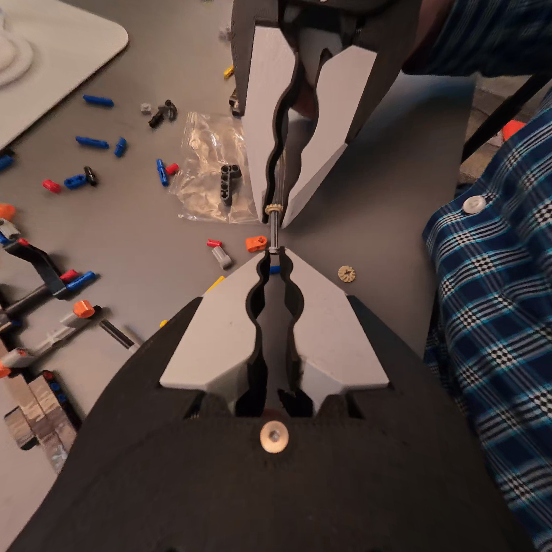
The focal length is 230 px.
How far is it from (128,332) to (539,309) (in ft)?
0.695

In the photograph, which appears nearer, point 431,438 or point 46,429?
point 431,438

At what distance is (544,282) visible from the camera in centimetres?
9.9

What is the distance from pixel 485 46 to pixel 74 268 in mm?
342

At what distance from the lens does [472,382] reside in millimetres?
117

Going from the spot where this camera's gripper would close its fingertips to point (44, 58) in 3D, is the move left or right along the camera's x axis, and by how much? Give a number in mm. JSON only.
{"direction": "left", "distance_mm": 219}

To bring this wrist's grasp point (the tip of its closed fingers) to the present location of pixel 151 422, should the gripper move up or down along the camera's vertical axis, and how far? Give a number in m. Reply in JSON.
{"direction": "down", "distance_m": 0.050}

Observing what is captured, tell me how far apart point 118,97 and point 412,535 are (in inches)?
12.61

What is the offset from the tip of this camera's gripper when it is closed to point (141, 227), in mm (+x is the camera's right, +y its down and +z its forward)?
(-101, -21, 21)

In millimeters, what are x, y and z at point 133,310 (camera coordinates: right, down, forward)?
(-93, 23, 152)

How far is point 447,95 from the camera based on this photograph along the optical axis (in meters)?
0.251

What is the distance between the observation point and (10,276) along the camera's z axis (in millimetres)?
153

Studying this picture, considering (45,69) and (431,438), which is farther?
(45,69)

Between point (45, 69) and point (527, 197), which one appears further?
point (45, 69)

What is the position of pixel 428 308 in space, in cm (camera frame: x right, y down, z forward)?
(11.1, 2.4, 16.8)

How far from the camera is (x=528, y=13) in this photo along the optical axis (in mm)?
158

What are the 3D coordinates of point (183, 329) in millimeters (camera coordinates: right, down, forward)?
(-32, 18, 80)

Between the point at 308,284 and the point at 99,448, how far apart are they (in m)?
0.081

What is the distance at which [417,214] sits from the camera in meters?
0.195

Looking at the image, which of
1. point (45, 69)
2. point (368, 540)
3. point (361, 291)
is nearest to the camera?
point (368, 540)

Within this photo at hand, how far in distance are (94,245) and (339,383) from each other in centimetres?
18.6

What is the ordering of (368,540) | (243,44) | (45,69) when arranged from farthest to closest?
(45,69) → (243,44) → (368,540)

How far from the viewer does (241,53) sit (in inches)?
4.95

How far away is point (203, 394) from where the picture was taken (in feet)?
0.203

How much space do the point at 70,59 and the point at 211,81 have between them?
0.133m

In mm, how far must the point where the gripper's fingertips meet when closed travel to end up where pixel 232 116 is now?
154

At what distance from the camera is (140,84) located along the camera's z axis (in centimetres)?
22.2
